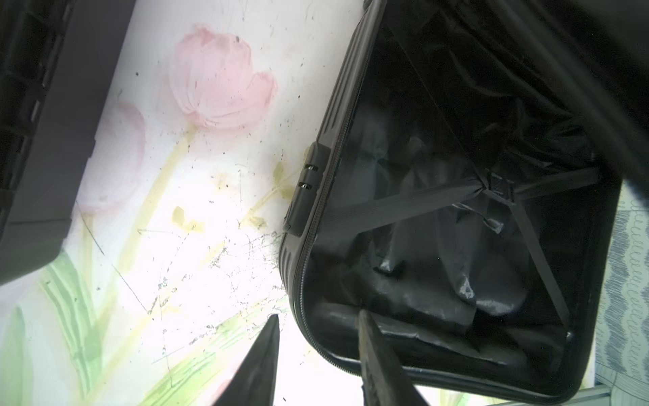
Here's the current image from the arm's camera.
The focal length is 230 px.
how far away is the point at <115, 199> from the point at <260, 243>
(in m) 0.144 meters.
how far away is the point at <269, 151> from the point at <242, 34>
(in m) 0.130 meters.
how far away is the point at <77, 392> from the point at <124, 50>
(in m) 0.303 meters.
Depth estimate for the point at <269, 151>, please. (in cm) 27.0 centimeters.
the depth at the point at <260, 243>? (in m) 0.263 meters.
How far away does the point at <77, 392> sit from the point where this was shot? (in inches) 8.1 inches.
